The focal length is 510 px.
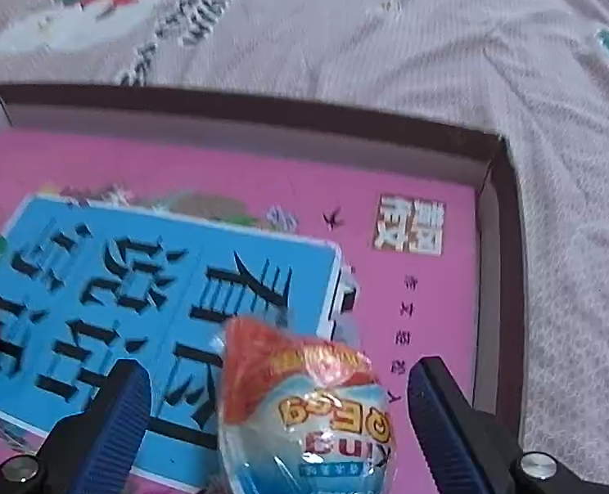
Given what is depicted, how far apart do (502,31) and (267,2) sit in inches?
7.11

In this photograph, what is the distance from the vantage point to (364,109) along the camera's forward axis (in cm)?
23.1

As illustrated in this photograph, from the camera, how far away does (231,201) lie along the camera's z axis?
231 mm

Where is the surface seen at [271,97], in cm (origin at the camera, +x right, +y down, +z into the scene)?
(-1.6, -7.3, 23.8)

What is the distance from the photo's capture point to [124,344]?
0.610 feet

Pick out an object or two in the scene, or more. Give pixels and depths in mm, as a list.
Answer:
- shallow cardboard box (505,190): 205 mm
- wrapped toy egg (309,443): 116 mm

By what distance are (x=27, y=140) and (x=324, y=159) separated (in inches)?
7.03

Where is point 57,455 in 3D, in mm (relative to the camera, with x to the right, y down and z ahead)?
(-44, 38, 77)

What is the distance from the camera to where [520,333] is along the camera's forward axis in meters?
0.157

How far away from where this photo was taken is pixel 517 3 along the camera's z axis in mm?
357

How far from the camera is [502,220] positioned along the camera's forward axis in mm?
203

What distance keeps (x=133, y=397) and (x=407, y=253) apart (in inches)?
5.41

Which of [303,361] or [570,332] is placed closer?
[303,361]

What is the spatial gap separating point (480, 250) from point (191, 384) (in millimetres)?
131

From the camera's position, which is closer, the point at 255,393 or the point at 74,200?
the point at 255,393

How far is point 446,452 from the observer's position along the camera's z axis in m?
0.092

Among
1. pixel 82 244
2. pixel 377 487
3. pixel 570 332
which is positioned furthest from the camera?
pixel 82 244

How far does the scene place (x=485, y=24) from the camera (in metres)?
0.334
